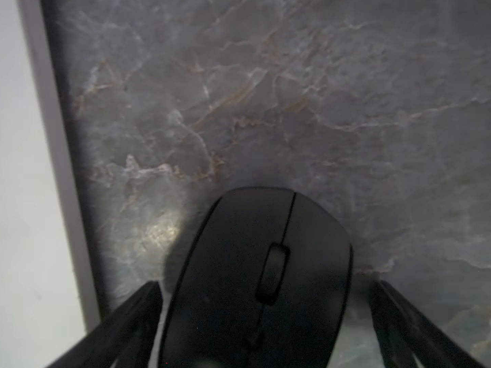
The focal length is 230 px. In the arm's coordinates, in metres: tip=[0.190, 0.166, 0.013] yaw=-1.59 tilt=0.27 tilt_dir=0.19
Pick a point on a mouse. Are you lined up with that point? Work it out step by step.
Mouse: at (277, 336)
Spot straight below the gripper: (266, 295)
Offset right in the image ≈ 0.005 m
Offset up in the image ≈ 0.002 m
Image right, in the arm's axes = (cos(yaw), sin(yaw)) = (cos(-1.59), sin(-1.59)) = (-0.019, -1.000)
Image up, in the arm's axes = (-sin(yaw), cos(yaw)) = (1.000, -0.019)
Move = offset right × image right + offset up × image up = 0.005 × (-0.019, -1.000) + 0.002 × (1.000, -0.019) = (0.002, -0.005) m
Target = tip + move = (0.190, 0.166) + (0.002, -0.005) = (0.192, 0.161) m
Length of the move = √(0.002² + (-0.005)²) = 0.005 m
Lined up (within 0.02 m)? 0.005 < 0.02, so yes
